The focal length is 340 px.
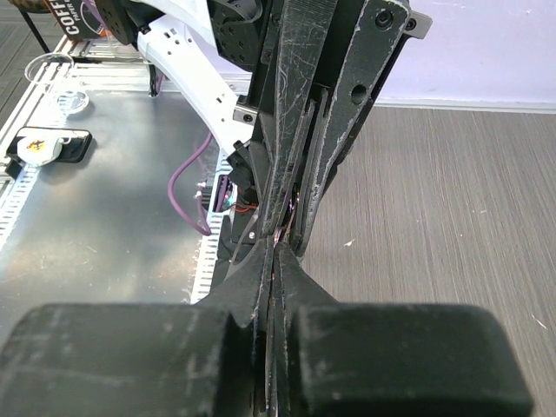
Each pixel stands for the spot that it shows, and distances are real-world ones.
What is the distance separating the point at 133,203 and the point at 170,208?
0.226 ft

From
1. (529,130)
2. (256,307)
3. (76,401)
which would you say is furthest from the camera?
(529,130)

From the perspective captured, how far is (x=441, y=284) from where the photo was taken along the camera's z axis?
1.696ft

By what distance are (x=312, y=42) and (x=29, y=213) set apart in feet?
2.087

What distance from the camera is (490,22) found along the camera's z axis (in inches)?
24.36

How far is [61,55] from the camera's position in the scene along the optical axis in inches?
30.99

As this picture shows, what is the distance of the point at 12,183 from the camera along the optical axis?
24.52 inches

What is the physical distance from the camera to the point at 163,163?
0.641 m

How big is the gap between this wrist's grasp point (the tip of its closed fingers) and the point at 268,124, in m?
0.073

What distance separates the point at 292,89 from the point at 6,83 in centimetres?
246.7

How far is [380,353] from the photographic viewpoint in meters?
0.032

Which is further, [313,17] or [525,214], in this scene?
[525,214]

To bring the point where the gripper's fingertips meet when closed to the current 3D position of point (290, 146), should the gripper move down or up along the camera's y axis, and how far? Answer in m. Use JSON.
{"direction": "up", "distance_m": 0.046}

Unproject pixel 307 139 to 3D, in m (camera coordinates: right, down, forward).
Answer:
(0.014, -0.033, 0.163)

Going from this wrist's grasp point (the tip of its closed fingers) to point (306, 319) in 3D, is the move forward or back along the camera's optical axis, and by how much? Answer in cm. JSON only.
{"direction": "back", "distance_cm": 11.2}

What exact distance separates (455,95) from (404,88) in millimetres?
117

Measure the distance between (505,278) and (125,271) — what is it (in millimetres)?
591

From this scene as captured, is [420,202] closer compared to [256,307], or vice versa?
[256,307]

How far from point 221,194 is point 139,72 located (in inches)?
15.60

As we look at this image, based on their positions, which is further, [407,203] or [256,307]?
[407,203]

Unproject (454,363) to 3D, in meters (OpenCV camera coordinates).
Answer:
(0.016, 0.014, 0.031)

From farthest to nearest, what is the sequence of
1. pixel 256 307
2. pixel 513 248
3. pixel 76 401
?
pixel 513 248
pixel 256 307
pixel 76 401

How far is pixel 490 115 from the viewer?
0.688m

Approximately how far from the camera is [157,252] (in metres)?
0.550

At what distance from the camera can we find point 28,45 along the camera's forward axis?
2117 millimetres

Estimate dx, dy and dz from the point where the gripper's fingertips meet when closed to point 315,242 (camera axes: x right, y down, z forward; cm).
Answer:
(6.2, 3.9, 40.7)

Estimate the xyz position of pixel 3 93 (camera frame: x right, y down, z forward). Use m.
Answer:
(-1.552, -0.647, 1.898)
